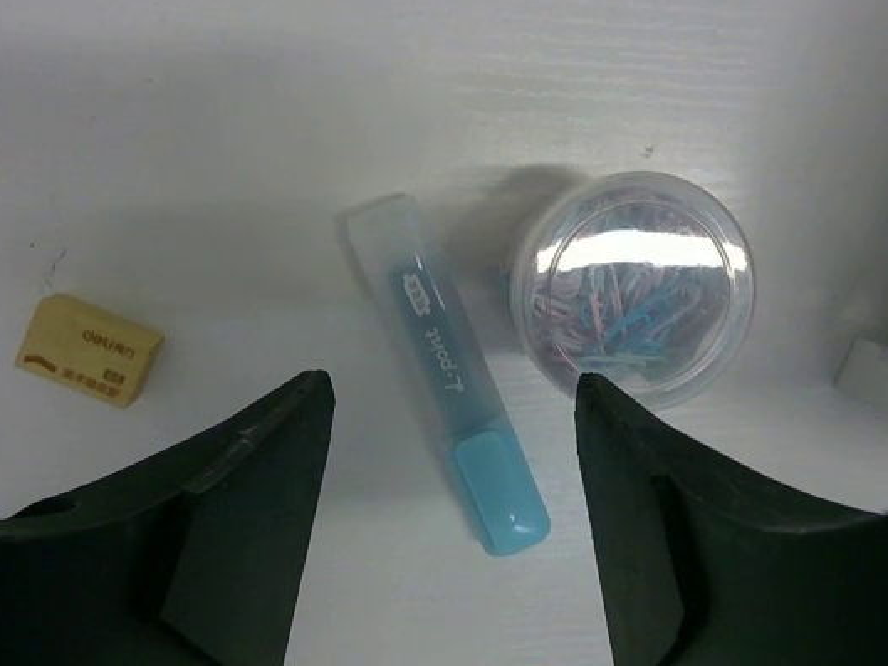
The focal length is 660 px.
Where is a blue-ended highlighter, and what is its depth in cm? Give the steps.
Pixel: (407, 269)
Endpoints: (379, 204), (519, 549)
Span in pixels = sqrt((519 - 379)^2 + (549 - 204)^2) = 372 px
Real span ≈ 11.6 cm
Depth = focal length * real span / span in pixels = 660 * 11.6 / 372 = 20.6 cm
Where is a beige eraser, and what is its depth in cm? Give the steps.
Pixel: (81, 346)
Endpoints: (29, 325), (146, 372)
Span in pixels = sqrt((146 - 29)^2 + (372 - 325)^2) = 126 px
Real span ≈ 3.4 cm
Depth = focal length * real span / span in pixels = 660 * 3.4 / 126 = 17.8 cm
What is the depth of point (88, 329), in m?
0.184
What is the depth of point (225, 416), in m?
0.204
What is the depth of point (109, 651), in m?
0.066
